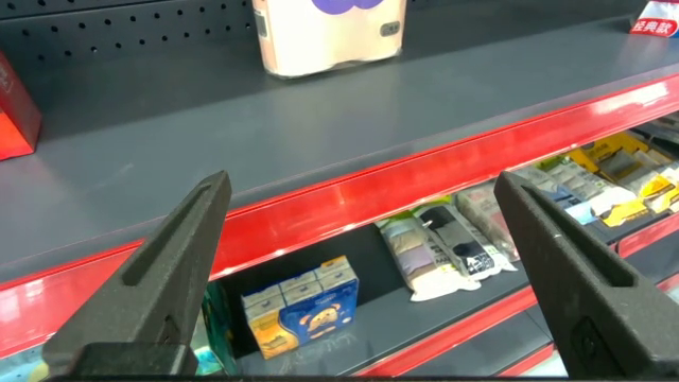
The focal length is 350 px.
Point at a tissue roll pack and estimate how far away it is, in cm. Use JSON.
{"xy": [319, 33], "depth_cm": 33.0}
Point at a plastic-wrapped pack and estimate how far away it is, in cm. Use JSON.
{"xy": [484, 261], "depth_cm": 61.0}
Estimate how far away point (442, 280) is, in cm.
61.2
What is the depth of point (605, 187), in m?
0.73
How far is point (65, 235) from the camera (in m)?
0.21
